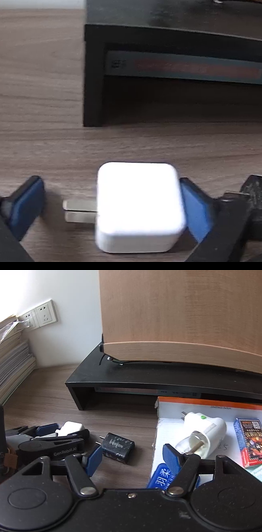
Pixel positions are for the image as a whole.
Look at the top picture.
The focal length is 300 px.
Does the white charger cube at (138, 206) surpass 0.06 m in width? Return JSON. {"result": false}
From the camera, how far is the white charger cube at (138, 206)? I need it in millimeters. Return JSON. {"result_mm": 124}
